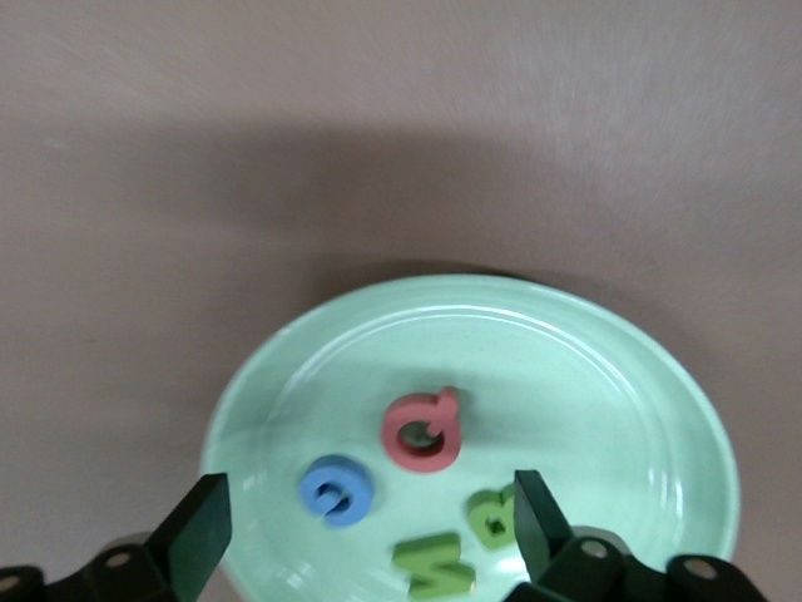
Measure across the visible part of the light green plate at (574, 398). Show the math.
Physical size ≈ 18.1 cm
Edge pixels: (207, 438), (727, 438)
Size in the image = 727 - 207 = 520 px
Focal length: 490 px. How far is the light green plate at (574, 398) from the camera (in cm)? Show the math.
Depth = focal length · physical size / size in the image = 490 · 18.1 / 520 = 17.1 cm
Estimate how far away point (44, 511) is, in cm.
24.0
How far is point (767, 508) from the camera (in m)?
0.197
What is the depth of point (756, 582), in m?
0.209
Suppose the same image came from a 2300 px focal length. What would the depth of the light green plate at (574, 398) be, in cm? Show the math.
Depth = focal length · physical size / size in the image = 2300 · 18.1 / 520 = 80.1 cm
